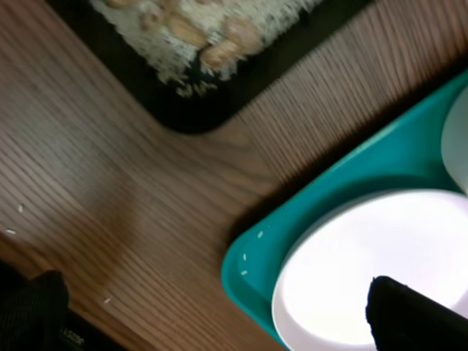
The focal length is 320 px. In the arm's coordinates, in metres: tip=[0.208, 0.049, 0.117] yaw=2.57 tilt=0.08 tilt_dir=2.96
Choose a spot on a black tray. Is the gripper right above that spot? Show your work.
Black tray: pixel (194, 115)
Spot straight below the gripper: (203, 149)
Offset right in the picture ≈ -0.006 m
Offset up in the picture ≈ 0.024 m
Picture right, in the arm's axes = (cos(yaw), sin(yaw)) = (cos(2.57), sin(2.57)) = (-0.841, 0.541)
Picture up, in the arm's axes = (-sin(yaw), cos(yaw)) = (-0.541, -0.841)
Move = offset right * picture right + offset up * picture up = -0.006 * (-0.841, 0.541) + 0.024 * (-0.541, -0.841) = (-0.008, -0.023) m
New position = tip + move = (0.208, 0.049) + (-0.008, -0.023) = (0.200, 0.026) m
Distance to move = sqrt((-0.008)^2 + (-0.023)^2) = 0.024 m
Lined up (within 0.02 m)? 0.024 >= 0.02, so no
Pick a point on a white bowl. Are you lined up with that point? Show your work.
White bowl: pixel (417, 237)
Spot straight below the gripper: (203, 149)
Offset right in the picture ≈ 0.169 m
Offset up in the picture ≈ -0.077 m
Picture right, in the arm's axes = (cos(yaw), sin(yaw)) = (cos(2.57), sin(2.57)) = (-0.841, 0.541)
Picture up, in the arm's axes = (-sin(yaw), cos(yaw)) = (-0.541, -0.841)
Move = offset right * picture right + offset up * picture up = 0.169 * (-0.841, 0.541) + (-0.077) * (-0.541, -0.841) = (-0.100, 0.156) m
New position = tip + move = (0.208, 0.049) + (-0.100, 0.156) = (0.108, 0.205) m
Distance to move = sqrt((-0.100)^2 + 0.156^2) = 0.185 m
Lined up (within 0.02 m)? 0.185 >= 0.02, so no
